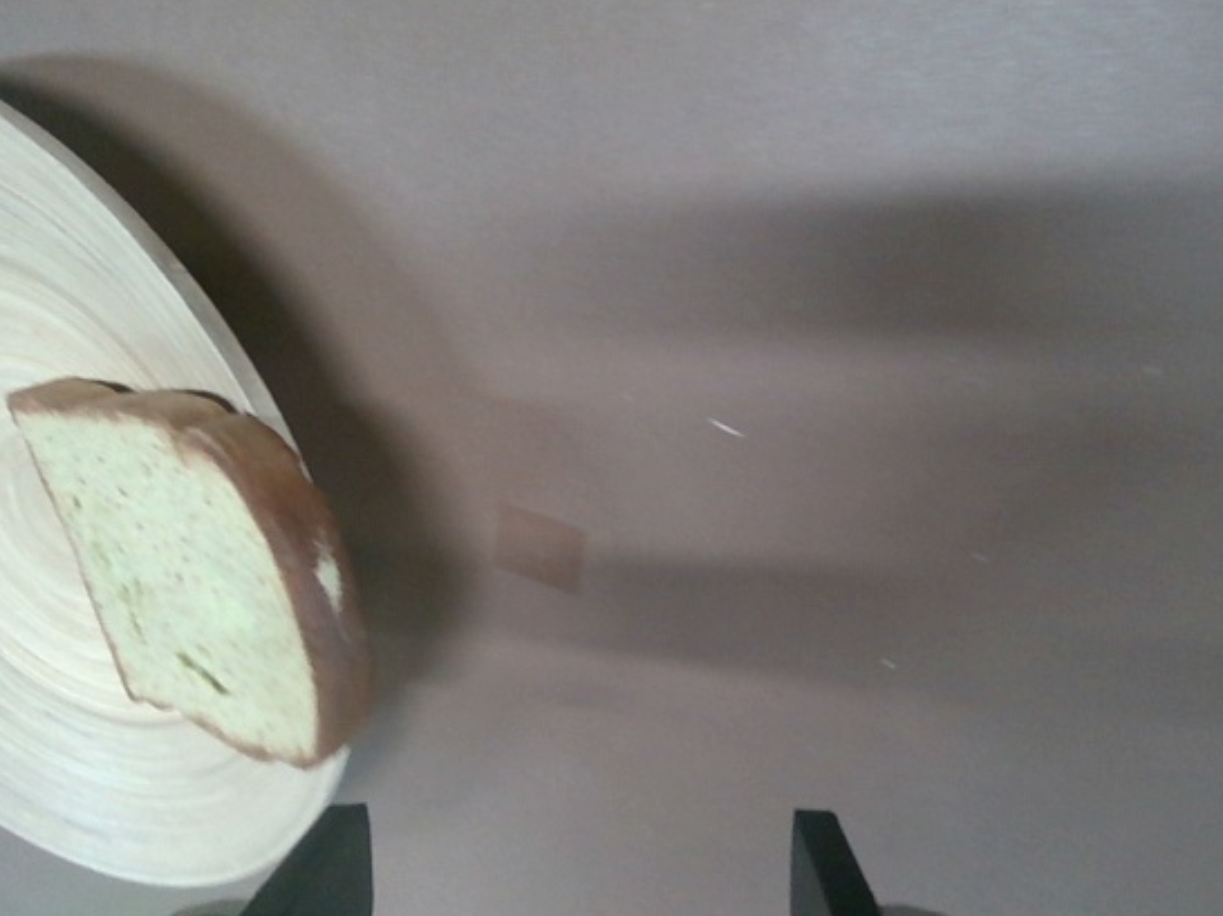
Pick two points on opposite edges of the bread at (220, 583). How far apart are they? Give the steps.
Actual size: about 11.3 cm
Opposite edges: (141, 391), (296, 766)
Size in the image = sqrt((296 - 141)^2 + (766 - 391)^2) = 406 px
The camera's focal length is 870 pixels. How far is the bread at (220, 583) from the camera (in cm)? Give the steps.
Distance from the camera = focal length * actual size / size in the image = 870 * 11.3 / 406 = 24.2 cm
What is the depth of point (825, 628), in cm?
24.2
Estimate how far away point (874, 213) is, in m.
0.196
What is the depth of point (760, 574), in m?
0.242
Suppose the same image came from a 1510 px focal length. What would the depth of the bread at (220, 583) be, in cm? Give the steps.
Distance from the camera = focal length * actual size / size in the image = 1510 * 11.3 / 406 = 42.0 cm
